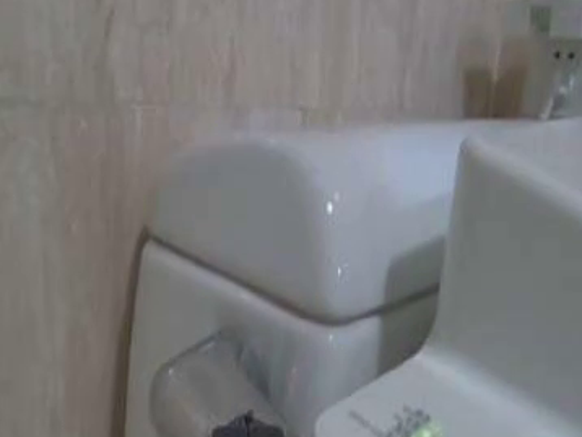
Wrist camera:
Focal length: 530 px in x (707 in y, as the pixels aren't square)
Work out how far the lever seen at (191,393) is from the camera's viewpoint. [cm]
~26 cm
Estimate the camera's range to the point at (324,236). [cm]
~29 cm
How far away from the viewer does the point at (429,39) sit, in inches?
~26 in
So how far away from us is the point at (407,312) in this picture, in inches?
~12 in
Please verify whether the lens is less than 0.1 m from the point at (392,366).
no
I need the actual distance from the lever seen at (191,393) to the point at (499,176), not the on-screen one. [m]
~0.16 m
